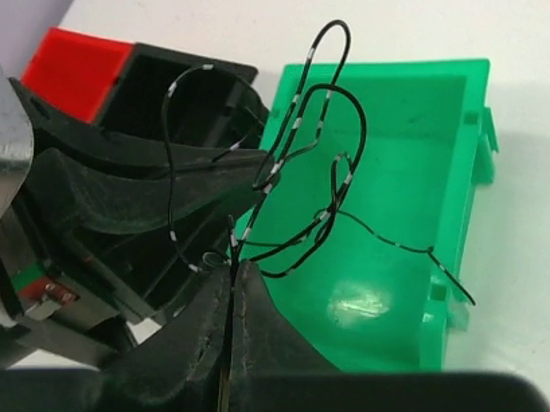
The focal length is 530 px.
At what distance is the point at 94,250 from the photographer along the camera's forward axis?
0.14m

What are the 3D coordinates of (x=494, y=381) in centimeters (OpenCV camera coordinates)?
(1.4, 1.1, 3.4)

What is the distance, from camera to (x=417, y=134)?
34.5 cm

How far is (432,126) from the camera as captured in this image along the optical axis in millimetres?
329

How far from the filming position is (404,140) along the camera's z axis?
0.35 meters

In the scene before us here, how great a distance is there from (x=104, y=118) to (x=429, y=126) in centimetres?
23.0

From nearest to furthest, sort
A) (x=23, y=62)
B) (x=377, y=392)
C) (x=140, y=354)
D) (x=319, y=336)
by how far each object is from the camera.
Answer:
(x=377, y=392), (x=140, y=354), (x=319, y=336), (x=23, y=62)

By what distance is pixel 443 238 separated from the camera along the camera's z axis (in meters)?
0.25

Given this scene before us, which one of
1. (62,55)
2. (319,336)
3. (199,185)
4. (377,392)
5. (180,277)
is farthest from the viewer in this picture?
(62,55)

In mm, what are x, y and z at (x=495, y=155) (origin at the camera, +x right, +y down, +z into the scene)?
(136, -31, 331)

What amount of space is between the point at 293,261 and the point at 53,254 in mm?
227

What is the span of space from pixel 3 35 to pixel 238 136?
1.323ft

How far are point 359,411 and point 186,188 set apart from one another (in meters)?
0.15

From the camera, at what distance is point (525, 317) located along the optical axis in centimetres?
29.1

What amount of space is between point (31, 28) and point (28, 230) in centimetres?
57.9

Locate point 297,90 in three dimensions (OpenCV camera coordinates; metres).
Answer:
(0.013, -0.069, 0.317)

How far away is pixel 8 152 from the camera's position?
87 millimetres

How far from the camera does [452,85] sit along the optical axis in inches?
11.12

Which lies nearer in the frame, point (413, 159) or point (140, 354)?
point (140, 354)

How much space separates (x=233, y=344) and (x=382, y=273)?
0.831 ft

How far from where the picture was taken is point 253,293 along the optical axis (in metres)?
0.12

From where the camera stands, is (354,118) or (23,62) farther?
(23,62)

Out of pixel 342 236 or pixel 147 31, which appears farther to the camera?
pixel 147 31
